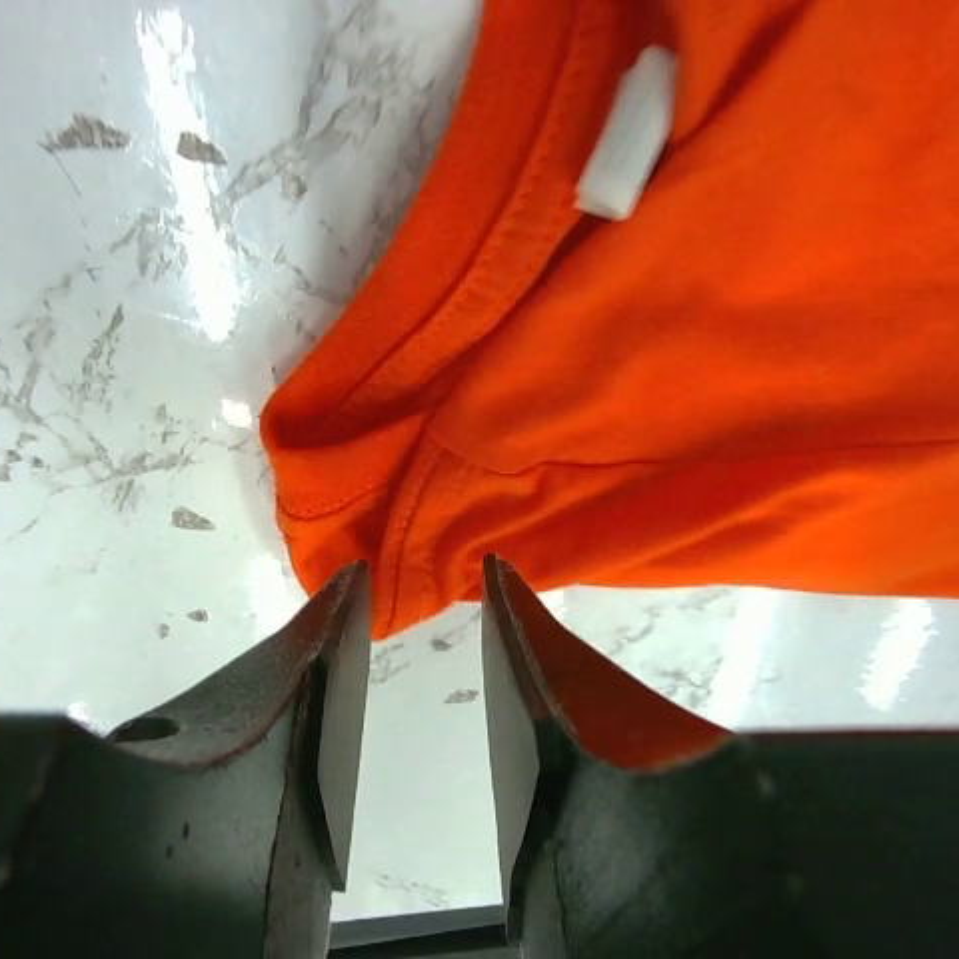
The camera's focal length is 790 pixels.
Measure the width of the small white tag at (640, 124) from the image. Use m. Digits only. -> 0.011
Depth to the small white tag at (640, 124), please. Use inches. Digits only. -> 5.5
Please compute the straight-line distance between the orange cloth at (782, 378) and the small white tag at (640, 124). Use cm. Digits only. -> 7.1
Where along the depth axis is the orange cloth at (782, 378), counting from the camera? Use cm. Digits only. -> 17.8
